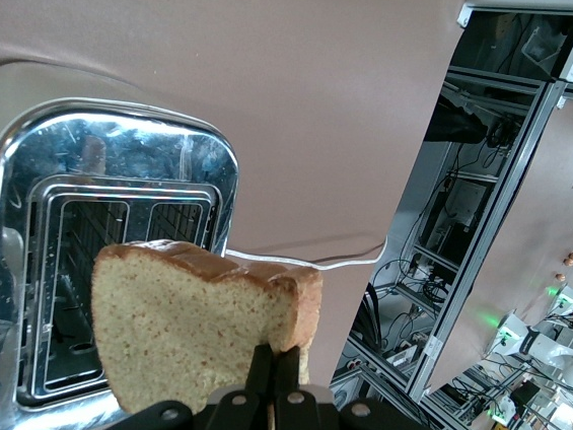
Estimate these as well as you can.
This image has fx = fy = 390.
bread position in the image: <195, 329>
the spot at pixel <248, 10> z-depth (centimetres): 43.3
